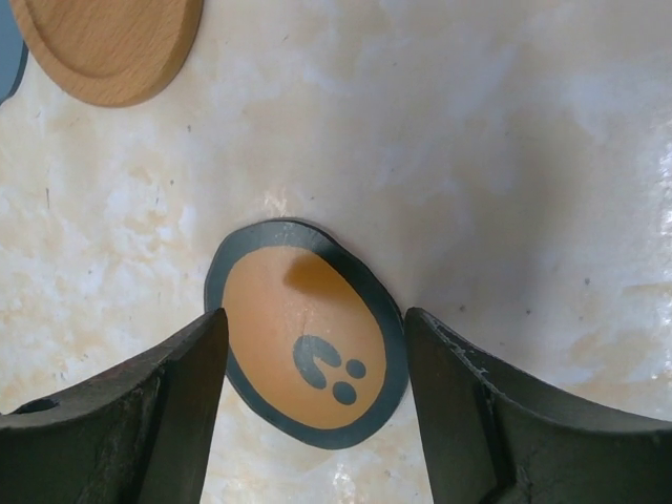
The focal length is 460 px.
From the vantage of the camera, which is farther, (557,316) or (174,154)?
(174,154)

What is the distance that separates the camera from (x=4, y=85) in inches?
7.64

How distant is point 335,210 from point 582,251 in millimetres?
74

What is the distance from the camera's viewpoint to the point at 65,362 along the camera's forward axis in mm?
237

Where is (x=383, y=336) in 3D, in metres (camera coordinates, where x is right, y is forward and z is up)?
(0.016, 0.157, -0.029)

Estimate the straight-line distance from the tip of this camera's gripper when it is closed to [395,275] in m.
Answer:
0.029

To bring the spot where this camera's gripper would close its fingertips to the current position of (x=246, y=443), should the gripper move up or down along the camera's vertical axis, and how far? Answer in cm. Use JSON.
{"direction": "down", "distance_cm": 6.3}

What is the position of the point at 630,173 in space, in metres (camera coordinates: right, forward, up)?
(0.076, 0.117, 0.020)

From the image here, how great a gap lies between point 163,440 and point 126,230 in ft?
0.419

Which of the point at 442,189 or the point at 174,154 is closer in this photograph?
the point at 442,189

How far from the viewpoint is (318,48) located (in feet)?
0.458

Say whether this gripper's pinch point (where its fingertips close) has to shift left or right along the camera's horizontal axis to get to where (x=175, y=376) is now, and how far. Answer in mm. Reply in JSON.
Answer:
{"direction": "left", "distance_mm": 27}

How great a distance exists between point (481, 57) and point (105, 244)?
0.553ft

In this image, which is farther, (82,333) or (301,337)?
(82,333)

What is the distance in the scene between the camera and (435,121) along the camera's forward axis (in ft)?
0.434

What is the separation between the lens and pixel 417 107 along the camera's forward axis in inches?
5.24

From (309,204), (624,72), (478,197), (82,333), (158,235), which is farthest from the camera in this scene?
(82,333)

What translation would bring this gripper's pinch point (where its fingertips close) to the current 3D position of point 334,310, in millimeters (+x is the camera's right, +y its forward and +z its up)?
(6, 13, 1)

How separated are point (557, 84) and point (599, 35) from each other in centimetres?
1.4

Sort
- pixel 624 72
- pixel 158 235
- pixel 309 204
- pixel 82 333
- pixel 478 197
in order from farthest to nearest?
pixel 82 333, pixel 158 235, pixel 309 204, pixel 478 197, pixel 624 72

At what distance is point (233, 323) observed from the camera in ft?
0.592

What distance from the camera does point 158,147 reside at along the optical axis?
6.83 inches

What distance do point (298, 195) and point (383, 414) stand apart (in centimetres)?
8.5

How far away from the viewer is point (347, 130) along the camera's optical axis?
0.469ft

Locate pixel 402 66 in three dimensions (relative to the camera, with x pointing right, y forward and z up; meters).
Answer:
(0.019, 0.132, 0.054)

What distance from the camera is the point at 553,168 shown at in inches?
4.87

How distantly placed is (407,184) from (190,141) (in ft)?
0.272
